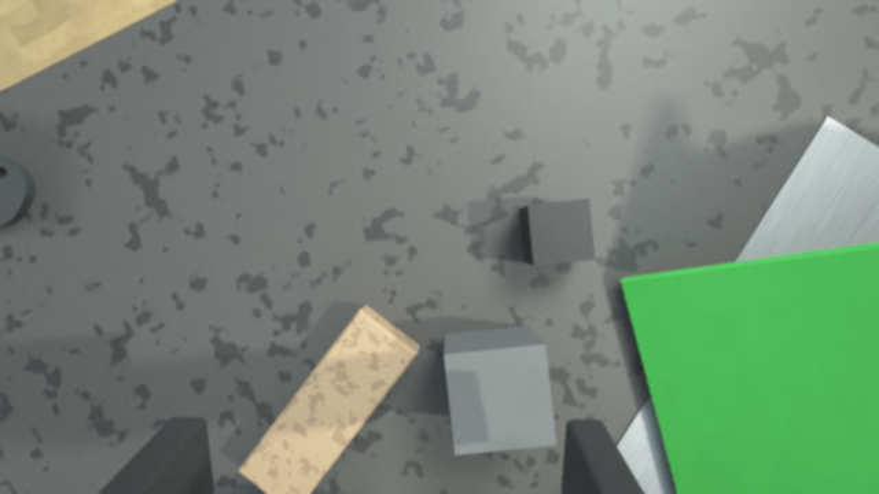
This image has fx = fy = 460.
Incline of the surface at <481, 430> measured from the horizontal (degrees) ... 0
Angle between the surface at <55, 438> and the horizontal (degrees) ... 0
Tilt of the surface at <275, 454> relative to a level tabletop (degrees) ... 0
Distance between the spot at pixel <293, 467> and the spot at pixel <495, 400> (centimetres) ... 6.6
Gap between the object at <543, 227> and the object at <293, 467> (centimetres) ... 4.3
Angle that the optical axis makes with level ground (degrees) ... 88
